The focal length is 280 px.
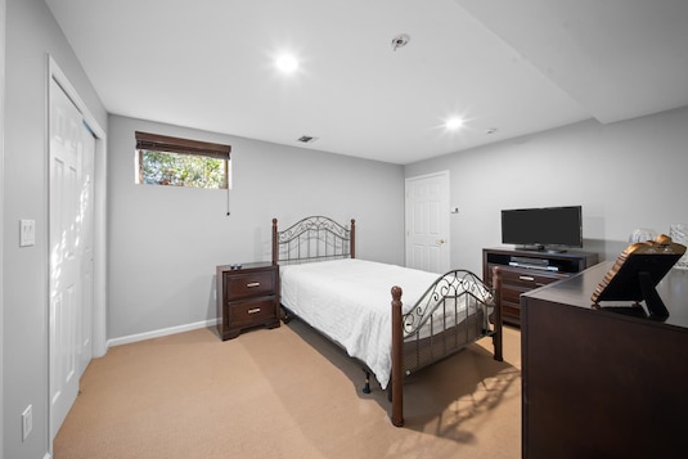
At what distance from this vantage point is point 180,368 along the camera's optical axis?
7.74ft

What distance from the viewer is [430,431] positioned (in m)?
1.79

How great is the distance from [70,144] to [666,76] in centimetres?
421

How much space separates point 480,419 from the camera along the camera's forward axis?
6.26 feet

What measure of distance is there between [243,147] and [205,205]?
0.89 m

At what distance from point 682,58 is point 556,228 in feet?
6.11

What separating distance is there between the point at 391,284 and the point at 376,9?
82.1 inches

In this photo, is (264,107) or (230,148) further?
(230,148)

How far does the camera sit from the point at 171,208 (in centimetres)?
300

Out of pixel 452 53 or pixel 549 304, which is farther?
pixel 452 53

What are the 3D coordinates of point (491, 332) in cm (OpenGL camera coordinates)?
(126, -89, -259)

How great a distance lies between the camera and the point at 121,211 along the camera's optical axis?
2.72m

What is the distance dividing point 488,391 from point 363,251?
9.26 ft

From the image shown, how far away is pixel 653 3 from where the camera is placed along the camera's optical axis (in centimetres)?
144

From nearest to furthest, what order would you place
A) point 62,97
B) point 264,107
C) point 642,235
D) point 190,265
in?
point 62,97, point 642,235, point 264,107, point 190,265

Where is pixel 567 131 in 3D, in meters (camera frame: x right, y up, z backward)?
(2.60, 1.17, -3.47)

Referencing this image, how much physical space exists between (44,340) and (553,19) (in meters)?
3.11

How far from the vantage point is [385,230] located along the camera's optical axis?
5.09 meters

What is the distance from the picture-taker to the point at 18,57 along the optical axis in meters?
1.05

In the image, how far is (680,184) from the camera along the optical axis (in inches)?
113

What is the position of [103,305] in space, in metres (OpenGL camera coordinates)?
(-2.30, -0.72, -2.50)

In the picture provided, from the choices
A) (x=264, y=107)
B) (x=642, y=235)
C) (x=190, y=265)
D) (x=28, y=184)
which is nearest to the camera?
(x=28, y=184)

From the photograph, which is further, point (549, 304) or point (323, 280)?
point (323, 280)
